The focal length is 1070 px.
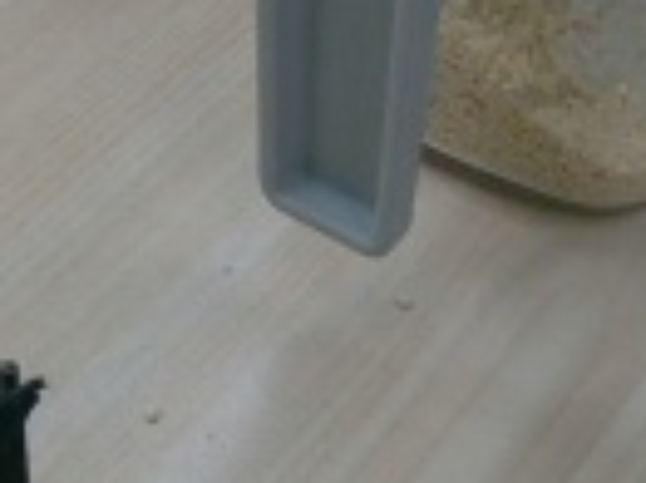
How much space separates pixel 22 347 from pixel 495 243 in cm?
7.9

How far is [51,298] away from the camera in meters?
0.173

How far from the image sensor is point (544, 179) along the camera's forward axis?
0.176m

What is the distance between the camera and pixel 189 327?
0.170 metres

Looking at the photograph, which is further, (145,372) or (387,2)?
(145,372)

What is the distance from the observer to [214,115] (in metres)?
0.199

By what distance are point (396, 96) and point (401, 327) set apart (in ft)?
0.166

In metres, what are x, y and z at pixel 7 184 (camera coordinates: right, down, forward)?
(-0.055, -0.010, 0.189)

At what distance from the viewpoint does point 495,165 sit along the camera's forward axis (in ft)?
0.587

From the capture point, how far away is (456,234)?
0.181m

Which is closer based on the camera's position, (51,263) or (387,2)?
(387,2)

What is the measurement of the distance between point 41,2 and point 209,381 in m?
0.097

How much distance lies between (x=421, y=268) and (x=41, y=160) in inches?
2.77

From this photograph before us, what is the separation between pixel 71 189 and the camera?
0.617ft

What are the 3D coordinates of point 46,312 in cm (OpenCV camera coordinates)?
(-4.4, 1.2, 17.2)

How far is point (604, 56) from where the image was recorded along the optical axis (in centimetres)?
15.5

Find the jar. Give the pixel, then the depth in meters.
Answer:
(584, 22), 0.152 meters
